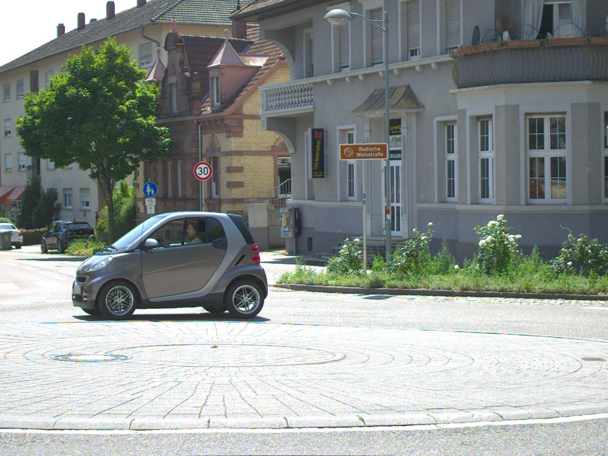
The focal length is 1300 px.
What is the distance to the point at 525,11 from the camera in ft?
109

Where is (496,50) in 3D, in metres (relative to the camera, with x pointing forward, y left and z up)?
(31.97, -4.71, 4.32)

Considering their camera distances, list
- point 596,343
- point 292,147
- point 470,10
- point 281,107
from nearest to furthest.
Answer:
point 596,343 → point 470,10 → point 281,107 → point 292,147

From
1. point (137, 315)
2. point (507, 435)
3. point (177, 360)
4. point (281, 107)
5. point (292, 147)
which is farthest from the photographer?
point (292, 147)

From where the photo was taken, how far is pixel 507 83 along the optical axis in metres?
31.9

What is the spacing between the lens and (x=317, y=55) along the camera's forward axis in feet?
148

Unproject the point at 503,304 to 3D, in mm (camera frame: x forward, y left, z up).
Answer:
(22439, -3432, -1299)

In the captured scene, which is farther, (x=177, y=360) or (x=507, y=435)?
(x=177, y=360)

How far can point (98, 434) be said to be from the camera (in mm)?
8045

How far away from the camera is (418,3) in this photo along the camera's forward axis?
37.1 m

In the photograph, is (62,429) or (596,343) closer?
(62,429)

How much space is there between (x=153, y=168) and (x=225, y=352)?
4816cm

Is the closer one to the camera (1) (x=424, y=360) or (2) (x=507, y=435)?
(2) (x=507, y=435)

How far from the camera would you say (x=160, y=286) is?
1851 centimetres

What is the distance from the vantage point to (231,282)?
18718mm

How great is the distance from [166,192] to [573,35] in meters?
23.7

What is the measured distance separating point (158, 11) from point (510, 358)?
223ft

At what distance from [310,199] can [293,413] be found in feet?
121

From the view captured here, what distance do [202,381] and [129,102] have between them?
143ft

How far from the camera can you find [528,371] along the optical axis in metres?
12.0

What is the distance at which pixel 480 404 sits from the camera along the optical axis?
9.32m

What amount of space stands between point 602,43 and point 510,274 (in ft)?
28.2

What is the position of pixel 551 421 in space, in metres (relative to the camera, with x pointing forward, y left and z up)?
(8.73, -1.65, -1.28)
